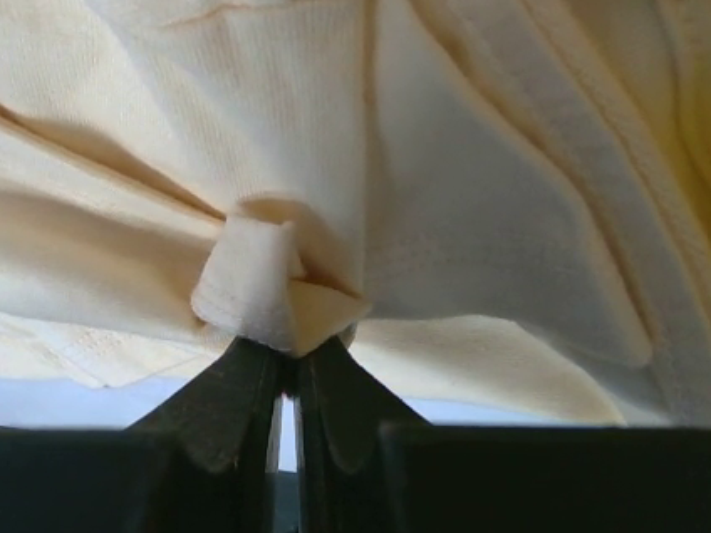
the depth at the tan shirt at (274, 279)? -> Around 4.4 in
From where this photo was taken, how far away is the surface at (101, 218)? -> Around 5.5 in
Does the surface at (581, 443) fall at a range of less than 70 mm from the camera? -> Yes
